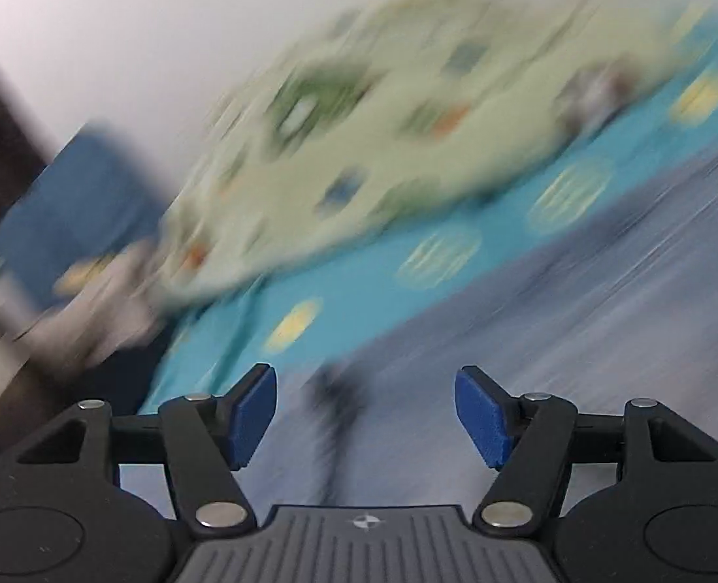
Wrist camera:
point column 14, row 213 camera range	1.263 m
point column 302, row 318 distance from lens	0.567 m
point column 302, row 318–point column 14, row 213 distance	1.278 m
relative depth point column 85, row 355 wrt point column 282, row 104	0.256 m
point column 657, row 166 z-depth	0.366 m
